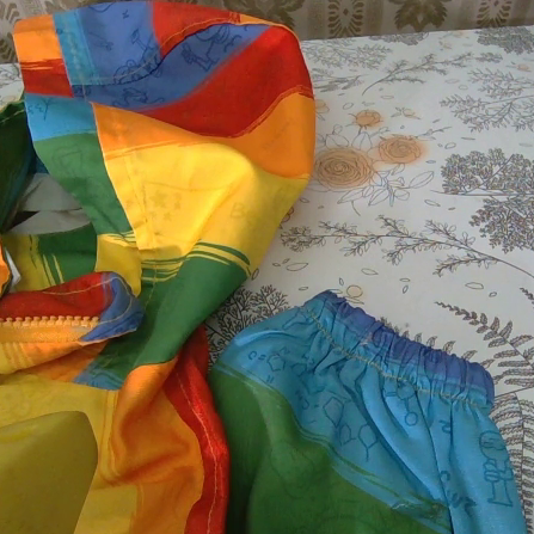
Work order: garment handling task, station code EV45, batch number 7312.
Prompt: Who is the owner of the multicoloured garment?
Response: The photo does not show this.

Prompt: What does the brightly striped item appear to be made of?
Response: Thin woven fabric

Prompt: Which way is the blue elastic sleeve cuff at (396,369), left or right of the gripper jaws? Reply in plain English.
Response: With respect to the fingers, the blue elastic sleeve cuff at (396,369) is located on the right.

Prompt: Where is the hood at (175,112) left-right relative to the gripper fingers, and how far (m)? A rough figure will do. Reply in plain English.
Response: Compared with the fingertips, the hood at (175,112) sits off to the side by 0.09 m to the left.

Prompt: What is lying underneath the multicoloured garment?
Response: A white cloth with a floral and leaf pattern is underneath the garment.

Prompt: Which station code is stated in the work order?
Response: EV45

